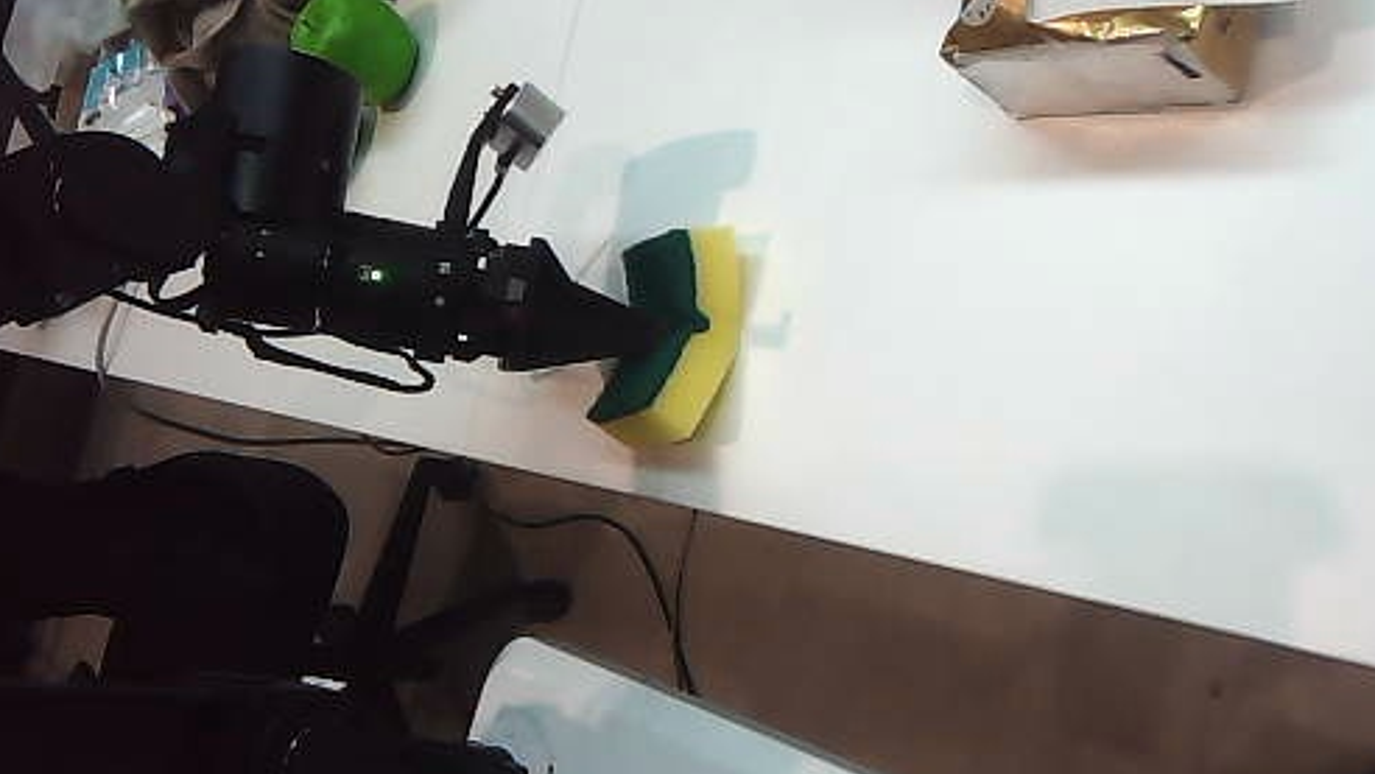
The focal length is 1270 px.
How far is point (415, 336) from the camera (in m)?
0.569
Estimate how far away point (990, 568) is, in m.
0.465
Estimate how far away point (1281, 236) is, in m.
0.417
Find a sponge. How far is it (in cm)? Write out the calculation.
Pixel: (683, 353)
Opposite edges: (649, 446), (699, 228)
Span in pixels = √((699 - 649)² + (446 - 228)²) = 224 px
Physical span ≈ 10.8 cm
Distance from the camera = focal length × physical span / span in pixels = 1270 × 10.8 / 224 = 61.2 cm
